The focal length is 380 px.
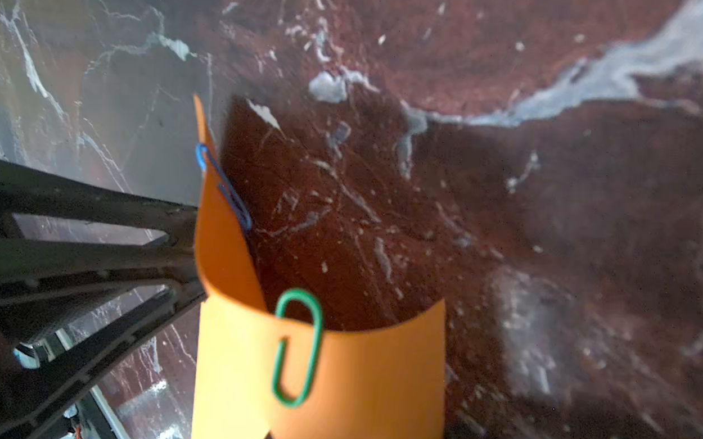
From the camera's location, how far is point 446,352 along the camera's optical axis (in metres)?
0.092

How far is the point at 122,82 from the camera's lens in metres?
0.178

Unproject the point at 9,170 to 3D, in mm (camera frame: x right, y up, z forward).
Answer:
(-110, 15, 126)

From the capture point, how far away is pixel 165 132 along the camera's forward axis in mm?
162

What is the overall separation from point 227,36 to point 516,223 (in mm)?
101

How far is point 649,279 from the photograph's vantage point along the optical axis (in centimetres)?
6.2

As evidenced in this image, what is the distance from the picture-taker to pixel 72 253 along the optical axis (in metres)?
0.104

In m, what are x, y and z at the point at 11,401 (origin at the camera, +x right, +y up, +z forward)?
(-0.095, -0.048, 0.108)

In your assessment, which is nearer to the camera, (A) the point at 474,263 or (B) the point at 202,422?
(A) the point at 474,263

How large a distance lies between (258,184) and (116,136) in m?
0.114

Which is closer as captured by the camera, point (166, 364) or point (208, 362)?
point (208, 362)

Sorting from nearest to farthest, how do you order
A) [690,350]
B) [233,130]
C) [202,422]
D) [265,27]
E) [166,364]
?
[690,350], [265,27], [233,130], [202,422], [166,364]

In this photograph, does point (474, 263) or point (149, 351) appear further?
point (149, 351)

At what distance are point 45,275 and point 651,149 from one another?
0.134m

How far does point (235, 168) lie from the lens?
0.134m

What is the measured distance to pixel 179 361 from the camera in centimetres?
20.7

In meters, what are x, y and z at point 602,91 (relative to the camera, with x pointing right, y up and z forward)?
(0.041, 0.020, 0.062)

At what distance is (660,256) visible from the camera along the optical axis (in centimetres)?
6.1

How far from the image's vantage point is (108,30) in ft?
0.575

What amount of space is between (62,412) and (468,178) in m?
0.133

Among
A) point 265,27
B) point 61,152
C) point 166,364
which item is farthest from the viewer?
point 61,152

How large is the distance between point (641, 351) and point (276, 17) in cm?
11.1

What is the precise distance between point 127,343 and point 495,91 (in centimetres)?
12.8
